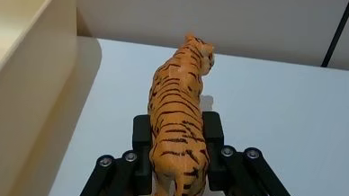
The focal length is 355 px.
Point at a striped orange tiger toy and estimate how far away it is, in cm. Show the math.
Location: (178, 103)
Edge pixels: (149, 115), (202, 118)
Span in pixels = sqrt((202 - 149)^2 + (118 - 115)^2) = 53 px
True span ≈ 2.5 cm
Depth = focal length * true span / span in pixels = 355 * 2.5 / 53 = 16.7 cm
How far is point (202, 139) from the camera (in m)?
0.154
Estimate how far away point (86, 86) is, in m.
0.246
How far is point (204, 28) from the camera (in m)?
0.287
